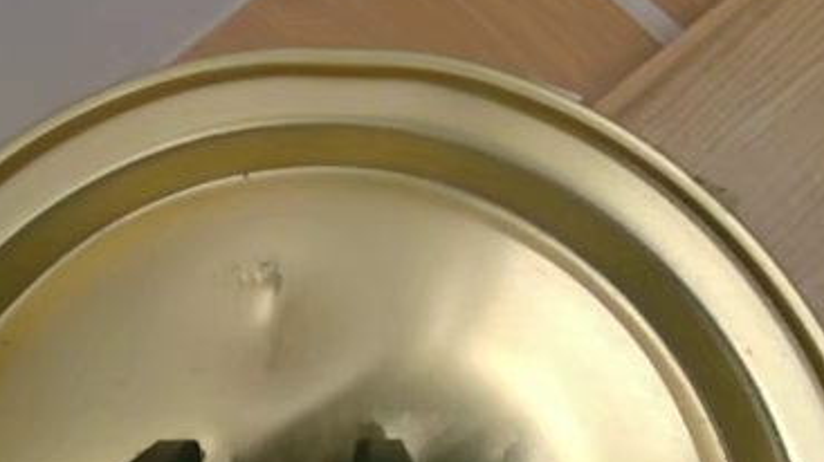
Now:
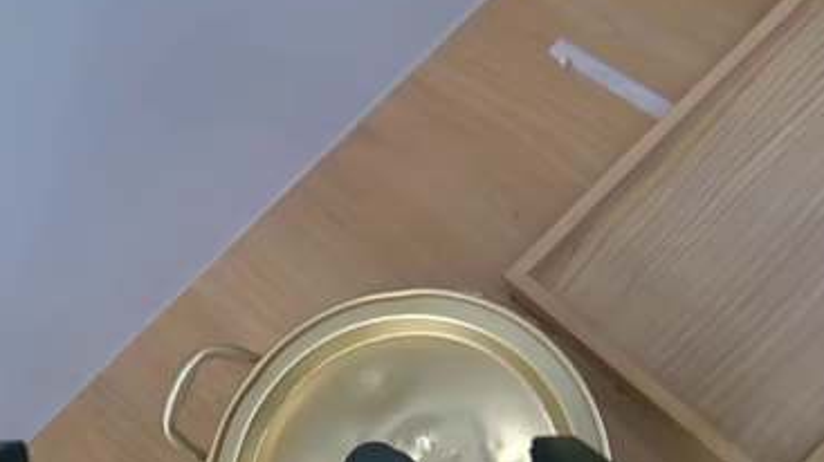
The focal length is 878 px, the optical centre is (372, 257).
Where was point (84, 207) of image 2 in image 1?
hidden
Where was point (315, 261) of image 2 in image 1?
hidden
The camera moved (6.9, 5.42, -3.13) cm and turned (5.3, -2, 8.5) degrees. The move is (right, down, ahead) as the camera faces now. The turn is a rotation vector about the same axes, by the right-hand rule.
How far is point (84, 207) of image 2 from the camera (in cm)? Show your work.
Match in image 1: hidden, so can't triangulate
Depth by eye ≈ 42.4 cm
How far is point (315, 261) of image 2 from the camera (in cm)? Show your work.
Match in image 1: hidden, so can't triangulate
Depth by eye ≈ 49.2 cm
